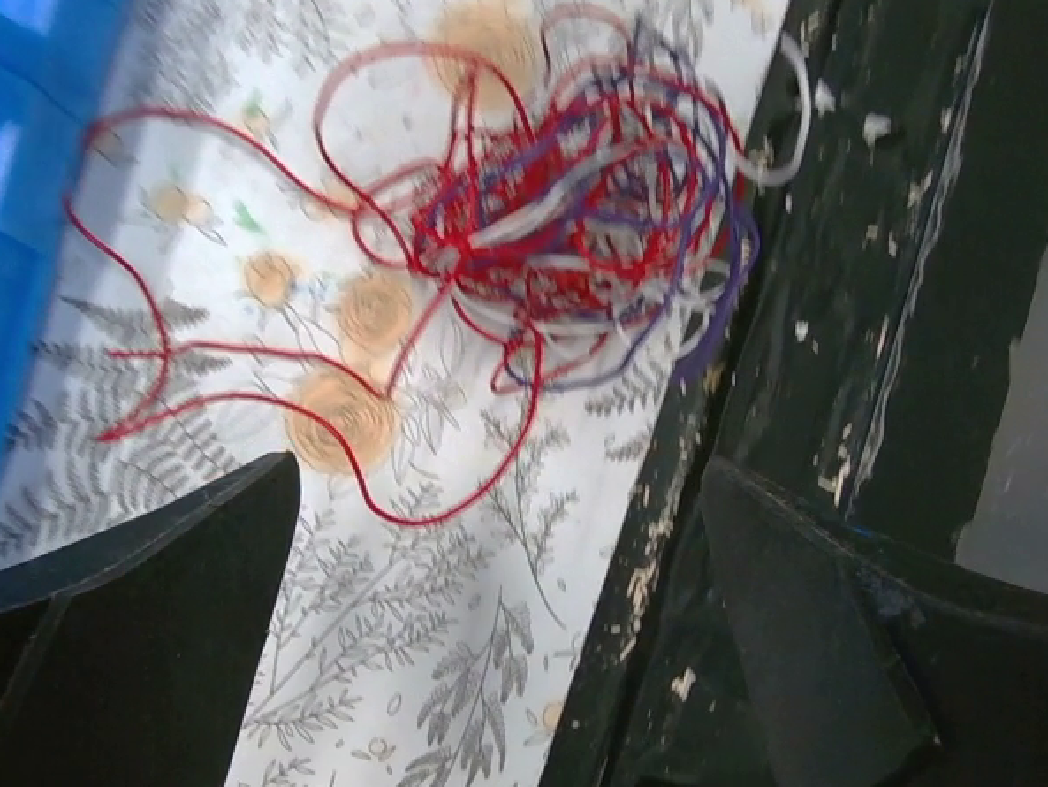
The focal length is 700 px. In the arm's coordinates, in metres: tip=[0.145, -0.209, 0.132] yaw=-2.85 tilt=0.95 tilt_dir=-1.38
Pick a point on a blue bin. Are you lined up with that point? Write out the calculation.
Blue bin: pixel (39, 22)
Spot straight below the gripper: (461, 457)
Gap right in the image ≈ -0.123 m
Gap up in the image ≈ 0.120 m
Image right, in the arm's axes = (cos(yaw), sin(yaw)) = (cos(-2.85), sin(-2.85)) = (-0.958, -0.287)
Image up, in the arm's axes = (-sin(yaw), cos(yaw)) = (0.287, -0.958)
Move = gap right * image right + gap up * image up = -0.123 * (-0.958, -0.287) + 0.120 * (0.287, -0.958) = (0.152, -0.080) m
New position = tip + move = (0.145, -0.209) + (0.152, -0.080) = (0.297, -0.289) m
Length of the move = sqrt(0.152^2 + (-0.080)^2) = 0.172 m
Lined up (within 0.02 m)? 0.172 >= 0.02, so no
